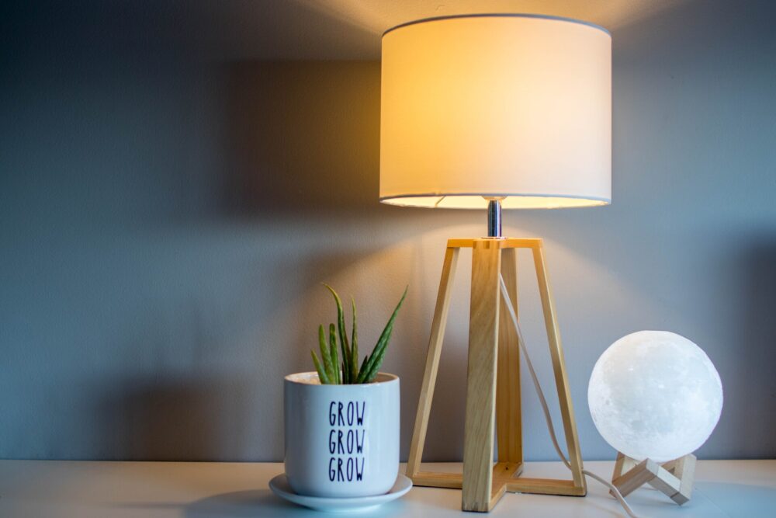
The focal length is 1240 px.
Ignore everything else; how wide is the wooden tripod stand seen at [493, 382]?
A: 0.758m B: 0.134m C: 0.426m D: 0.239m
B

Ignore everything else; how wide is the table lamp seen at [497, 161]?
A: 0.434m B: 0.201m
B

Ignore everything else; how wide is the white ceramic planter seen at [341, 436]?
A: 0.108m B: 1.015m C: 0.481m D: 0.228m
A

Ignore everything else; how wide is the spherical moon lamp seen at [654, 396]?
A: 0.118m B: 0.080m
A

